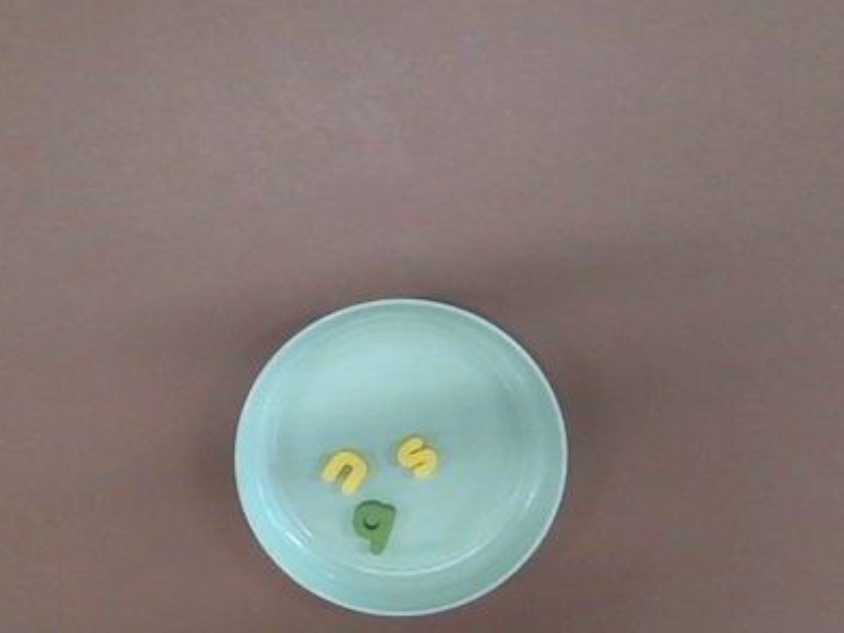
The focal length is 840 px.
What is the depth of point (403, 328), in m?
0.50
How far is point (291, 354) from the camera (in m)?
0.49
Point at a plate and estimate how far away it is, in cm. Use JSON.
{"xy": [403, 448], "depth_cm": 51.3}
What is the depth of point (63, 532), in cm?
54.1
